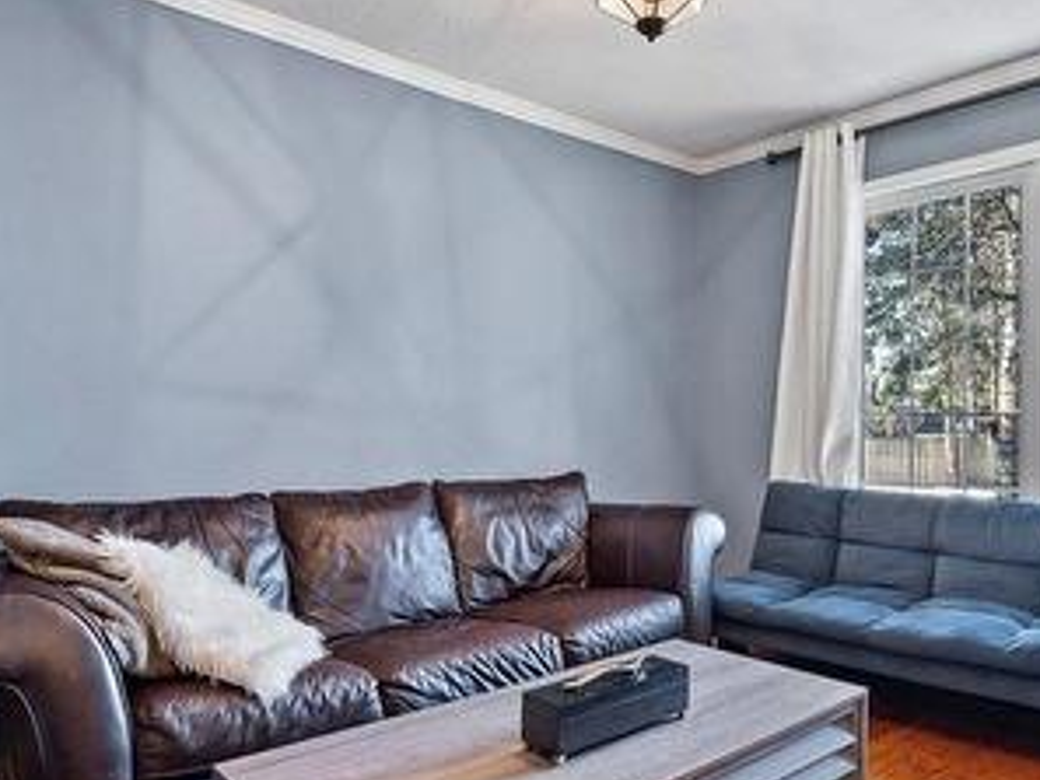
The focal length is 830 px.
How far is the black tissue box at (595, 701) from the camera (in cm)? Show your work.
Edges: (520, 733), (690, 676)
Actual span ≈ 33.6 cm
Apparent span = √((690 − 520)² + (733 − 676)²) = 179 px
Distance from the camera = focal length × actual span ÷ apparent span = 830 × 33.6 ÷ 179 = 155.8 cm
